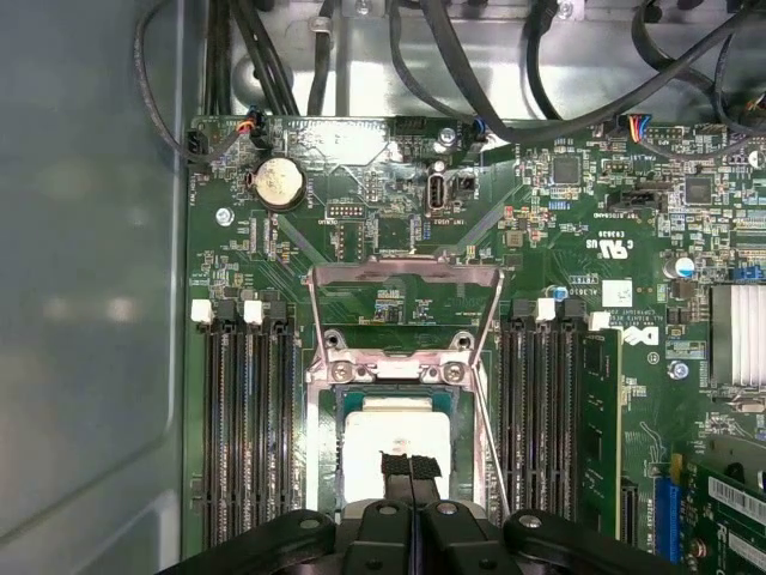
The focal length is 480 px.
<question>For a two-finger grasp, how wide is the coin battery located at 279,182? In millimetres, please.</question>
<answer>23 millimetres.</answer>
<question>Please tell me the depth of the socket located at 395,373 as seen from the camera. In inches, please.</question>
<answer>7.8 inches.</answer>
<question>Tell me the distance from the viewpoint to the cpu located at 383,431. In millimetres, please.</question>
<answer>186 millimetres.</answer>
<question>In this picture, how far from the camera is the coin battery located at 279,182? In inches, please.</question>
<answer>7.8 inches.</answer>
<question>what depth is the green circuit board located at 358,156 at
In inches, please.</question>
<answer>8.1 inches.</answer>
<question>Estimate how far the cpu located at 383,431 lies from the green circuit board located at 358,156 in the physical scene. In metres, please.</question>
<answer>0.115 metres.</answer>
